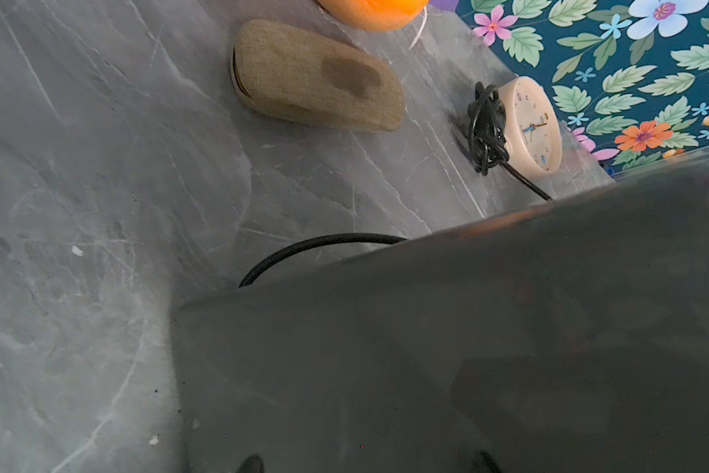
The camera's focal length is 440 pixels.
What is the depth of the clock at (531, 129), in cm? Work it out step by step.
True size ≈ 12.8 cm
Edges: (522, 77), (540, 177)
Size in pixels = √((540 − 522)² + (177 − 77)²) = 102 px
Depth = focal length × true size / size in pixels = 440 × 12.8 / 102 = 55.2 cm
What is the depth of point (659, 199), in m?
0.073
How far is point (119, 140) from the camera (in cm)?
25.5
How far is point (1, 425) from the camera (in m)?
0.198
